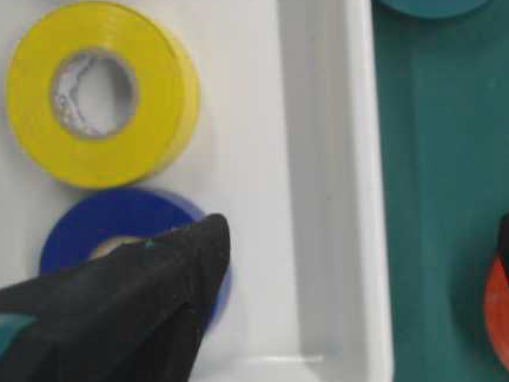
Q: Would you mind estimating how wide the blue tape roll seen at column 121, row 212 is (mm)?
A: approximately 20 mm
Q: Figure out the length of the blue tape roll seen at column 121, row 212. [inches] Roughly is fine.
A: approximately 2 in
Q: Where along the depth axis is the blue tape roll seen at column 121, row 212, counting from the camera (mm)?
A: approximately 302 mm
